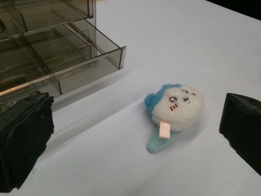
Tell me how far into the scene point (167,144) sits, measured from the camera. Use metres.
0.18 metres

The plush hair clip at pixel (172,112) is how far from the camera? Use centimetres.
18 centimetres

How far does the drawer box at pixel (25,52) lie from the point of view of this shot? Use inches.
7 inches

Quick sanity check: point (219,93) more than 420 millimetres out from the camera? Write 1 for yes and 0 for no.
0

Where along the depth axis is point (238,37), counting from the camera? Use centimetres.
38 centimetres

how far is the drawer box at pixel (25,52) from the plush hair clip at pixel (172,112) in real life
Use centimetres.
17 centimetres

